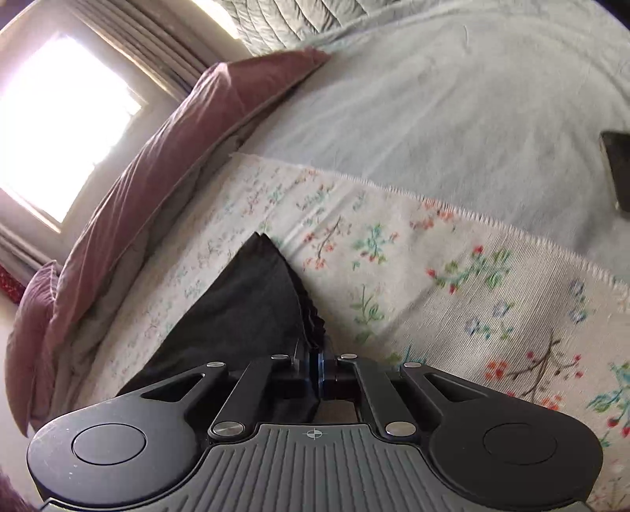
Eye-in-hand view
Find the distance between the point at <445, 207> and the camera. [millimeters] The depth is 198 millimeters.
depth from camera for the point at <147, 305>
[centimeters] Estimated at 50.5 centimeters.
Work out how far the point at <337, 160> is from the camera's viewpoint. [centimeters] Somewhere near 33.0 centimeters.
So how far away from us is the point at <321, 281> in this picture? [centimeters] The camera is 23.8 centimeters from the point at <321, 281>.
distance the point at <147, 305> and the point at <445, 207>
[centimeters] Roughly 53.5 centimeters in a straight line.
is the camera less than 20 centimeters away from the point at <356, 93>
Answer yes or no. no
